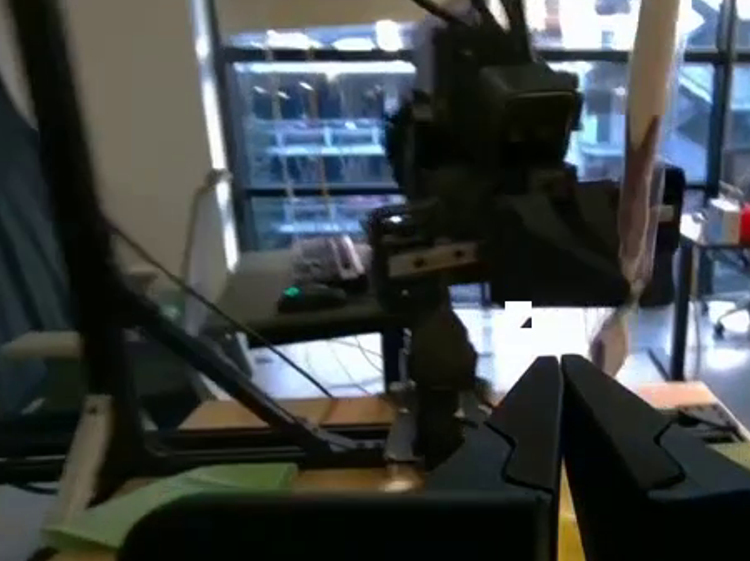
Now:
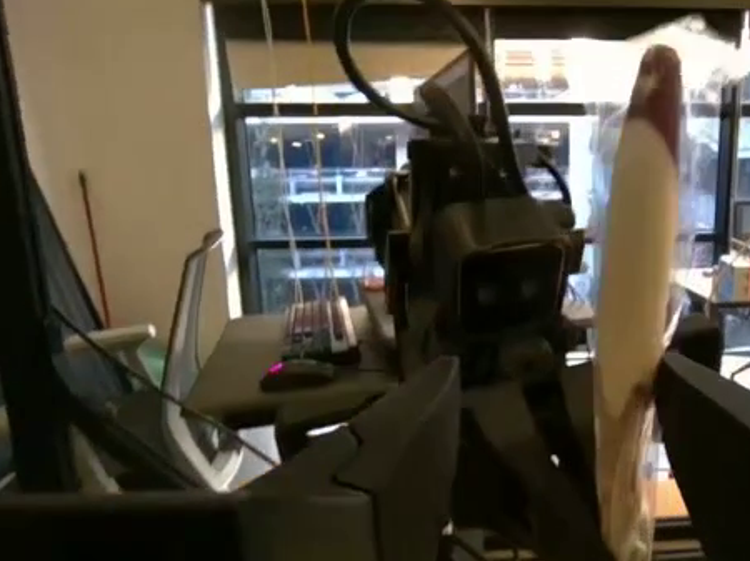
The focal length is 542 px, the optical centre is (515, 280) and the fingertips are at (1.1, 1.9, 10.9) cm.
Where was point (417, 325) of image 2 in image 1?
[440, 191]
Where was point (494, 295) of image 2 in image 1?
[520, 136]
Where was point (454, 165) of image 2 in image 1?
[468, 48]
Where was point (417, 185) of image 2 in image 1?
[439, 68]
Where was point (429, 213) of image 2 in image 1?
[453, 86]
